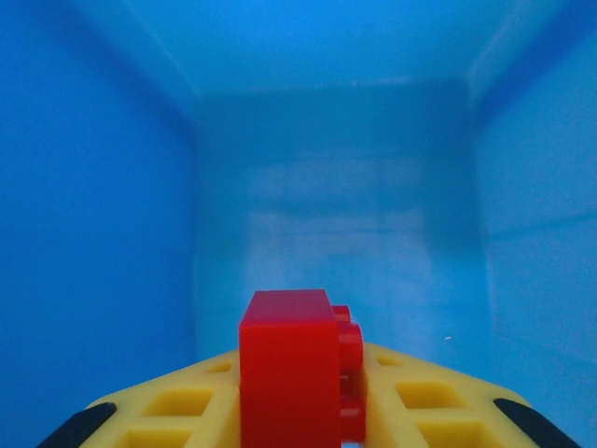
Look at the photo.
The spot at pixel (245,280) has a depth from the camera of 16 centimeters.
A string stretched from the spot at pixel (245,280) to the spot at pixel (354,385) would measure 9 centimeters.
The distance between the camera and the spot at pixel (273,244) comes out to 16 centimeters.
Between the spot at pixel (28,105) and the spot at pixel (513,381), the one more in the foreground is the spot at pixel (28,105).
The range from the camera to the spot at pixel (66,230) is 9 centimeters.
